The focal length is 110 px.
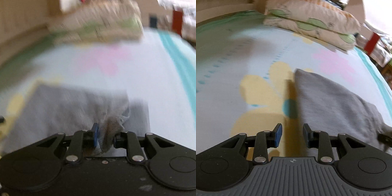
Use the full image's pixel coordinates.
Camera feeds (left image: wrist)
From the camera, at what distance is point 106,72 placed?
39.0cm

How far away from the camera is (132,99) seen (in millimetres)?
281

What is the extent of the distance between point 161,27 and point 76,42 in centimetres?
80.7

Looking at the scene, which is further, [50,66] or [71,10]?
[71,10]

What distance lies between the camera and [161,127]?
21.0cm

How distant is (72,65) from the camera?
0.48 m

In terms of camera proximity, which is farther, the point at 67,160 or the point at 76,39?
the point at 76,39

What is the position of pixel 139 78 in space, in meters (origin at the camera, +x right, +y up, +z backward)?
(0.136, 0.065, -0.342)

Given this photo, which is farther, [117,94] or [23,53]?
[23,53]

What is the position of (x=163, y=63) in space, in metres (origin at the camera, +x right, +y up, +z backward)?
(0.279, 0.153, -0.402)

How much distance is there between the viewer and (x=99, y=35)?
25.14 inches

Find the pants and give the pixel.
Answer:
(72,108)

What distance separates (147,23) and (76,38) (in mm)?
690

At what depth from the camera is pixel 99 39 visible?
0.66 m

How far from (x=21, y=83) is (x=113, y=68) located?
0.43m

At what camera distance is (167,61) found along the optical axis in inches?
16.13

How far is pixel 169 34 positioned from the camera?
78.2 cm

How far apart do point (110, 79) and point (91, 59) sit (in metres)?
0.19
